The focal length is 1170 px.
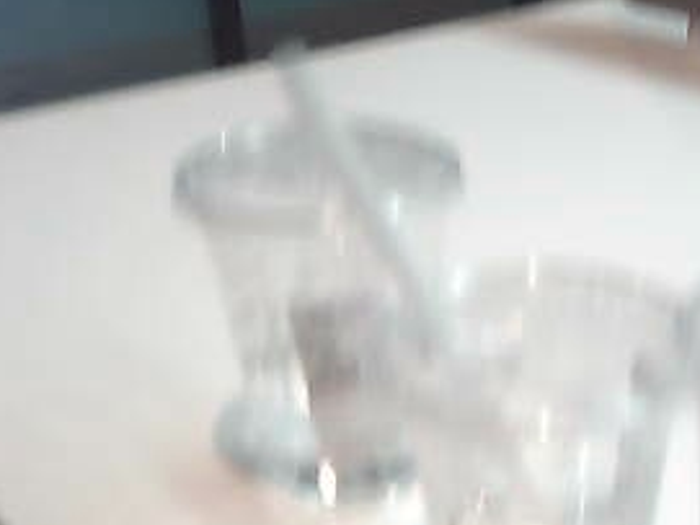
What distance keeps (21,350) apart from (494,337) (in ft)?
1.016

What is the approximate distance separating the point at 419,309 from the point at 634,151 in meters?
0.465

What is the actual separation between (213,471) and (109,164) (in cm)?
38.1

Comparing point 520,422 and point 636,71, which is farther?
point 636,71

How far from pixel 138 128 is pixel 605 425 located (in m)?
0.636

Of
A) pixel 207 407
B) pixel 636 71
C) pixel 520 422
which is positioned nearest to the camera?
pixel 520 422

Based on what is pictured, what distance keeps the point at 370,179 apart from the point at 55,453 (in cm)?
18.9

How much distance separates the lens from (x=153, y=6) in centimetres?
310.5

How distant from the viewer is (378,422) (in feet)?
1.345

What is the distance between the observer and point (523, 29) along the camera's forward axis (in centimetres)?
106.2

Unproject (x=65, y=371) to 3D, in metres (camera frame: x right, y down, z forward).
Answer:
(-0.124, 0.049, 0.543)

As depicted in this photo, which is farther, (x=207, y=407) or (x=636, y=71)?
(x=636, y=71)

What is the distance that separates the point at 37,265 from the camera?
0.655m

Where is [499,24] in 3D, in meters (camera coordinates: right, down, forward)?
(0.136, -0.214, 1.085)

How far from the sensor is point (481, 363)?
30.9 cm

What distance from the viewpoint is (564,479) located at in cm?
28.9

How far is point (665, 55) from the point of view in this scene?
0.956 m

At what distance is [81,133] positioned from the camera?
0.860m

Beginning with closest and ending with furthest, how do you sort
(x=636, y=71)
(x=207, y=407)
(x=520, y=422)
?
(x=520, y=422) → (x=207, y=407) → (x=636, y=71)

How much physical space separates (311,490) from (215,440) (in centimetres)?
6.6

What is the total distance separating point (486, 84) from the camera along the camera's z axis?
91.5 cm

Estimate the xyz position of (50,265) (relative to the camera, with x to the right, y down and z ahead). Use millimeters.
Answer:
(-154, 3, 653)
